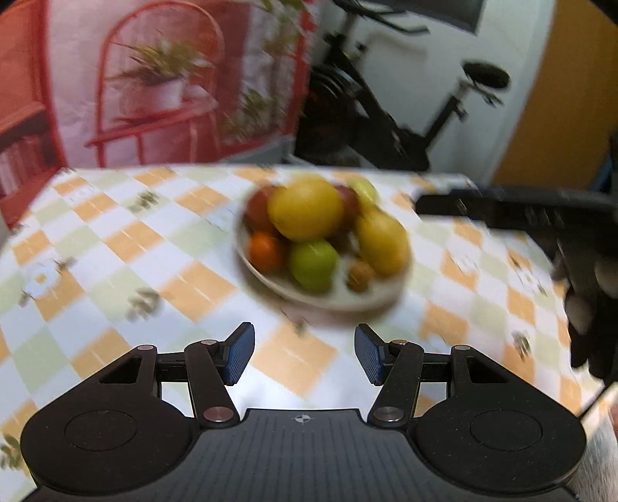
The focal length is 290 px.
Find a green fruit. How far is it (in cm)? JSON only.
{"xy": [312, 263], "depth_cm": 25.0}
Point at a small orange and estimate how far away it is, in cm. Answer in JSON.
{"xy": [267, 251], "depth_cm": 26.5}
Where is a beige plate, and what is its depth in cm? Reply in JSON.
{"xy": [385, 292], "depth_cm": 27.5}
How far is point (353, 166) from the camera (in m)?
1.490
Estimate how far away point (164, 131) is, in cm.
72.6
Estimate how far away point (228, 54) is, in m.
0.735
